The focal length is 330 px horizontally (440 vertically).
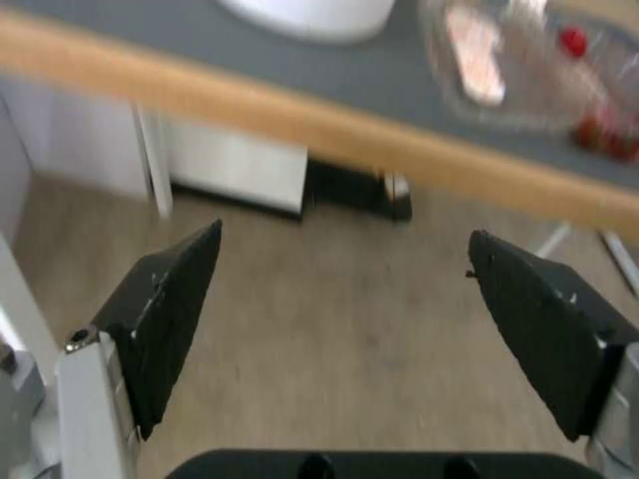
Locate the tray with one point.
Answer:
(532,74)

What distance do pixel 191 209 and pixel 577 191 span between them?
1271 millimetres

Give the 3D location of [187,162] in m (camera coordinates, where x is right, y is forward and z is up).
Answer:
(-0.474, 1.157, 0.203)

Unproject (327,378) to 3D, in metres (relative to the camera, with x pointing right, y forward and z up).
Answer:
(0.027, 1.029, -0.337)

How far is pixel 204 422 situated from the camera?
906 millimetres

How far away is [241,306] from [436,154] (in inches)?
38.27

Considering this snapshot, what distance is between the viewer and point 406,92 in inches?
10.51

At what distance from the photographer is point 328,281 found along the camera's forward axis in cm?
121.9

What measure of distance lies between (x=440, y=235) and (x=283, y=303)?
0.75 meters

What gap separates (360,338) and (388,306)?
159 millimetres

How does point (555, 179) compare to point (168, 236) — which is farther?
point (168, 236)

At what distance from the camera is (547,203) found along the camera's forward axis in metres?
0.24

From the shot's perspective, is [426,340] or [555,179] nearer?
[555,179]

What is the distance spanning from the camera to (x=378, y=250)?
52.63 inches

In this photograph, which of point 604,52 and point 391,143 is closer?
point 391,143

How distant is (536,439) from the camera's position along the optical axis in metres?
1.04

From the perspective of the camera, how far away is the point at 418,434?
98.8cm

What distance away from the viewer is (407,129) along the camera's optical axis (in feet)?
0.78
